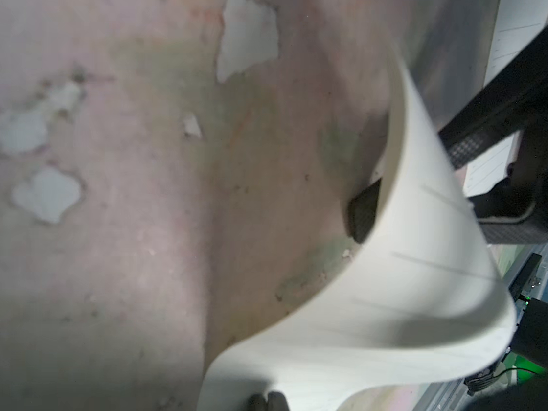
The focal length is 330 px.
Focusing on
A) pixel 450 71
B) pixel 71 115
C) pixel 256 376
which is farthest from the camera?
pixel 450 71

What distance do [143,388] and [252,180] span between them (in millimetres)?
41

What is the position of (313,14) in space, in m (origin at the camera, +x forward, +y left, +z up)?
(0.065, -0.008, 0.035)

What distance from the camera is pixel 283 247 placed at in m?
0.08

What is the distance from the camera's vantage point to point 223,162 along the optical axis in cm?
6.0

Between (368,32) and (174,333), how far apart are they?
74mm

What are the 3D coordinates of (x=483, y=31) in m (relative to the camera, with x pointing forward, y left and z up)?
(0.121, -0.075, 0.058)

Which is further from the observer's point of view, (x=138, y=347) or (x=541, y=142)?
(x=541, y=142)

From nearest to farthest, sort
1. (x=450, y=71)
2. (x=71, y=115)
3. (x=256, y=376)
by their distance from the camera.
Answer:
(x=71, y=115) → (x=256, y=376) → (x=450, y=71)

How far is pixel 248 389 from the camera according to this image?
7.9 centimetres

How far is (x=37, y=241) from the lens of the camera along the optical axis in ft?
0.15

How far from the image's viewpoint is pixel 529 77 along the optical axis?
0.09 metres

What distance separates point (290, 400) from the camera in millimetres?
93

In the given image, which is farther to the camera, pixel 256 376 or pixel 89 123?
pixel 256 376

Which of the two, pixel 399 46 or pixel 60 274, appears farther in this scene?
pixel 399 46

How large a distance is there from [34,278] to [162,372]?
28mm

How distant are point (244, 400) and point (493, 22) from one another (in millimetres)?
148

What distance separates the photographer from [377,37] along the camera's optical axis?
8.0cm

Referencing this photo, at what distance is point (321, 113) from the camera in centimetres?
7.4

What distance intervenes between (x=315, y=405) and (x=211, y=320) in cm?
5.9

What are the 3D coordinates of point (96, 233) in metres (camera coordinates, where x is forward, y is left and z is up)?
(0.049, 0.027, -0.004)

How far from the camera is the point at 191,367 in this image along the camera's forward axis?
0.07 m

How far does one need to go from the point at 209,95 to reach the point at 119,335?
0.04 meters
